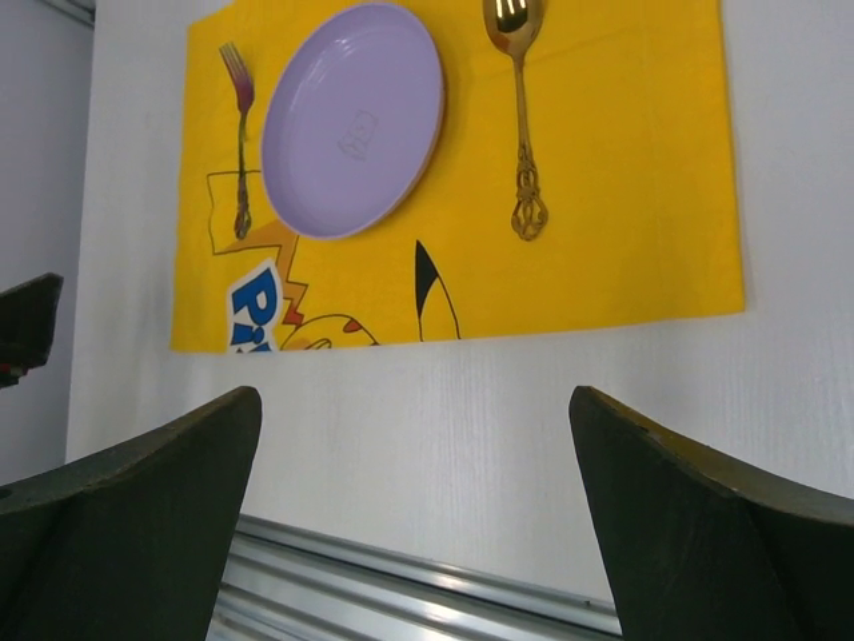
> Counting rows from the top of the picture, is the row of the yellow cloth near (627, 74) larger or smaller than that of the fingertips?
smaller
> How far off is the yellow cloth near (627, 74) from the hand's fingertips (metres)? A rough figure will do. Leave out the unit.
0.29
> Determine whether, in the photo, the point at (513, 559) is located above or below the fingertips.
below
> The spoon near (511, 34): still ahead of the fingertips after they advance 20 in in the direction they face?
no
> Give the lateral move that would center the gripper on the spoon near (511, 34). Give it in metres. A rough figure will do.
0.06 to the right
